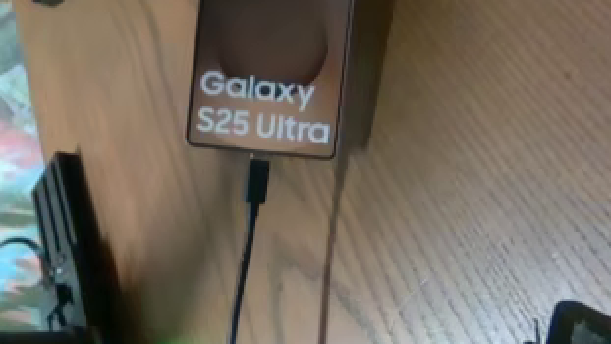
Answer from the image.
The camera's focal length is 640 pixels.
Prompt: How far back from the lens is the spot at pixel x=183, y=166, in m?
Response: 0.444 metres.

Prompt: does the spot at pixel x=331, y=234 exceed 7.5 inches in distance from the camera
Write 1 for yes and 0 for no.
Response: 1

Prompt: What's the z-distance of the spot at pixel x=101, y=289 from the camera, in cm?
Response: 48.1 centimetres, roughly.

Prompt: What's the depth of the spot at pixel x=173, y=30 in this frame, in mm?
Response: It's about 478 millimetres away.

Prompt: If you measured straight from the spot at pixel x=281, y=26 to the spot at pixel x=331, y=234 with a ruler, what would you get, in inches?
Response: Looks like 4.3 inches.

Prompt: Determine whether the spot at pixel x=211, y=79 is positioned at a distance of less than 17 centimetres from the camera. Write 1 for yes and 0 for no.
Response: 0

